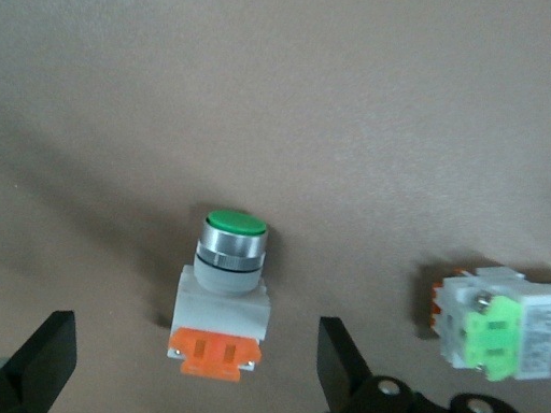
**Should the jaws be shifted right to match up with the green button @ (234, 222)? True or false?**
True

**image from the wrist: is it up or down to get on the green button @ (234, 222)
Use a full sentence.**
To be aimed dead at the green button @ (234, 222), I should move in my camera view up.

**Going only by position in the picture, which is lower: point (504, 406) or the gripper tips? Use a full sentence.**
In the picture, point (504, 406) appears lower than the gripper tips.

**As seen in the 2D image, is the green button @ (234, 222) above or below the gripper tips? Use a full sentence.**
The green button @ (234, 222) appears above the gripper tips in the 2D image.

